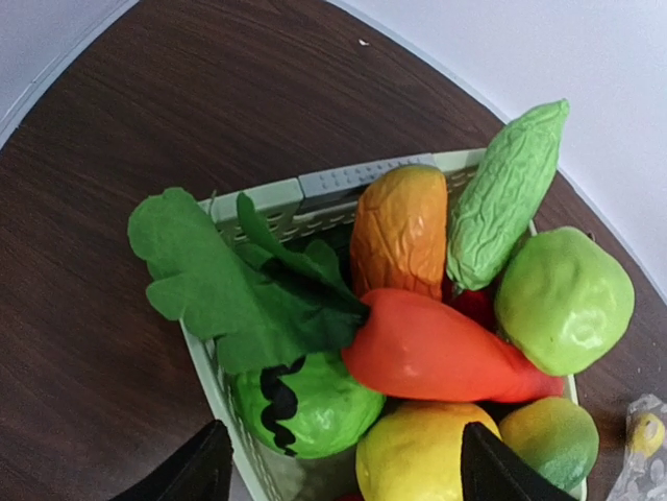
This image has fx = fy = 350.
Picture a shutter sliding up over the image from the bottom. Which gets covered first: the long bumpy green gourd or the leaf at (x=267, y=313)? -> the leaf
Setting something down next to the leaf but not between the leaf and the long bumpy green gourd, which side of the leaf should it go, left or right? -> left
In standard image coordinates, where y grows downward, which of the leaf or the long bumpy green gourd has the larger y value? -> the leaf
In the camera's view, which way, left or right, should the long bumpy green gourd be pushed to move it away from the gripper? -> right
